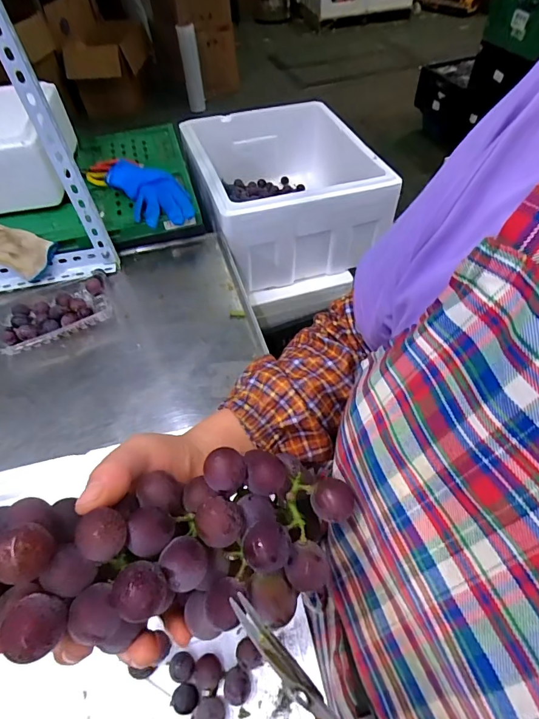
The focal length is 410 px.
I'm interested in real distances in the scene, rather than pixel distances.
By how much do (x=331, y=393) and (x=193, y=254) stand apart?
53.2 cm

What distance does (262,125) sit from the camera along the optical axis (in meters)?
0.98

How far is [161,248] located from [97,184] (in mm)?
207

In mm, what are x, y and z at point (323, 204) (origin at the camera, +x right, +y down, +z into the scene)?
(100, -289, 761)

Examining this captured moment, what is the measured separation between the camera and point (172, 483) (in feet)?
0.74

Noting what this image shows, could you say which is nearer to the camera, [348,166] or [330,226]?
[330,226]

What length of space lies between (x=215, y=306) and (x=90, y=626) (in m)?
0.52

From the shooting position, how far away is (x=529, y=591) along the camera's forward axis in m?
0.15

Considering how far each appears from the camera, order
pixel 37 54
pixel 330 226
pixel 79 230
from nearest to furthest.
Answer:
pixel 79 230
pixel 330 226
pixel 37 54

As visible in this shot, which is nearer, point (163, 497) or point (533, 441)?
point (533, 441)

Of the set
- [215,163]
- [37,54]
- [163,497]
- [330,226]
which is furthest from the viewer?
[37,54]

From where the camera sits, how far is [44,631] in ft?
0.56

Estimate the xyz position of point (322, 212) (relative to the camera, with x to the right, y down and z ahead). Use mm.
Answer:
(101, -279, 775)

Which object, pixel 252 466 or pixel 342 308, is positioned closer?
pixel 252 466

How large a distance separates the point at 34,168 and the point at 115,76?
2150 mm

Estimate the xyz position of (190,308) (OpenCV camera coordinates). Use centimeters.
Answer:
(-12.9, -8.4, 66.5)

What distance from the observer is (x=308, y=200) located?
0.76 metres

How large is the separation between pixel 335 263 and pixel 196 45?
210.0cm

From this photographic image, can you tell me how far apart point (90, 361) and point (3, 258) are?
0.25 m

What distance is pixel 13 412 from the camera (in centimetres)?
55.5

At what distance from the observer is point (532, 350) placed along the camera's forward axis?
14.9 cm

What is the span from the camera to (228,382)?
1.859 ft

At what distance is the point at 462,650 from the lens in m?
0.16
